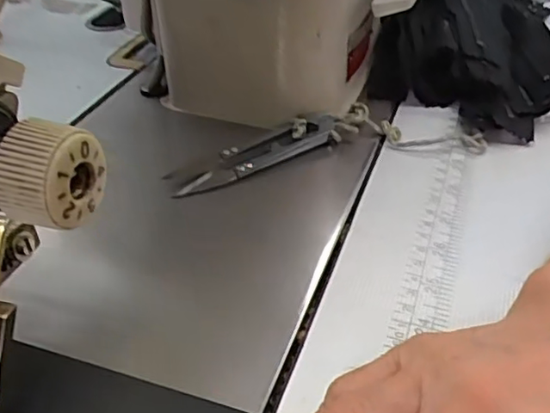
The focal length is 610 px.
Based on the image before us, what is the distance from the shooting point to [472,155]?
34.9 cm

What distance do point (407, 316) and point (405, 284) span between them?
0.064 ft

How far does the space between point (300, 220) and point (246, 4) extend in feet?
0.404

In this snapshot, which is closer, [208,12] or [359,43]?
[208,12]

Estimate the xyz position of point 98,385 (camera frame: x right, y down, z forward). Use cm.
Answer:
(-6.5, 6.6, 22.2)

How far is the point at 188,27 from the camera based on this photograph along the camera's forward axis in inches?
13.91

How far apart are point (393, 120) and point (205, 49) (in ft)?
0.404

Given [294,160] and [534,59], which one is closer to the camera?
[294,160]

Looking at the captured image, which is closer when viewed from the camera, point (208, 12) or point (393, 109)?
point (208, 12)

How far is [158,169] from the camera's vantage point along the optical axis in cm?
33.1

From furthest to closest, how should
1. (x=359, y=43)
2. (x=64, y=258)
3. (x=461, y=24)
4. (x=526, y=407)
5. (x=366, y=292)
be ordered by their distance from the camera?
(x=461, y=24) → (x=359, y=43) → (x=64, y=258) → (x=366, y=292) → (x=526, y=407)

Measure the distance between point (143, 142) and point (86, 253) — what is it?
2.77 inches

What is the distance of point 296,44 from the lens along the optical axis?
1.141 ft

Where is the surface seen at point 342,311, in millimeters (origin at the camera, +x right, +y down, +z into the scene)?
(28, 45, 254)

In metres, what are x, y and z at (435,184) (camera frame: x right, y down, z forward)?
(0.088, -0.012, 0.329)

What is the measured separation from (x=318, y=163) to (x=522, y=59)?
0.166m

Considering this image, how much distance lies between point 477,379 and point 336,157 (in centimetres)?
20.7

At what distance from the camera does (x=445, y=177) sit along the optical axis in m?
0.332

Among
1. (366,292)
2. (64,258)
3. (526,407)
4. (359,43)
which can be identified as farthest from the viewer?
(359,43)

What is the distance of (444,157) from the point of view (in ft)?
1.139

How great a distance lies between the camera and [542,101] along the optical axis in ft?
1.225

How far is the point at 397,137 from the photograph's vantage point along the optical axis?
0.357 meters

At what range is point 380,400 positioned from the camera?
0.557 ft
